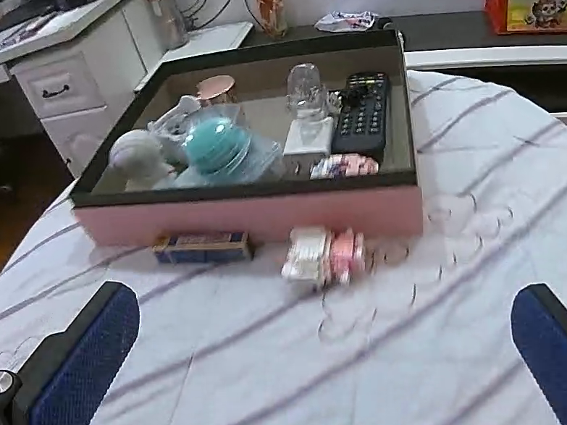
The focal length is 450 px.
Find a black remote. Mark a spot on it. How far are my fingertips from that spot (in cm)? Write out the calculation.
Where the fingertips would meet: pixel (325, 284), depth: about 12.9 cm
Black remote: pixel (363, 113), depth: about 40.5 cm
Ahead = object depth - fingertip depth = 40.5 - 12.9 = 27.6 cm
Right of the fingertips: about 3.7 cm
Down from the fingertips: about -8.1 cm
Distance = sqrt(ahead^2 + right^2 + down^2) = sqrt(27.6^2 + 3.7^2 + (-8.1)^2) = 29.0 cm
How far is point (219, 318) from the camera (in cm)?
28.5
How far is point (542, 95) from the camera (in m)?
1.119
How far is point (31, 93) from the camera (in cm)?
114.9
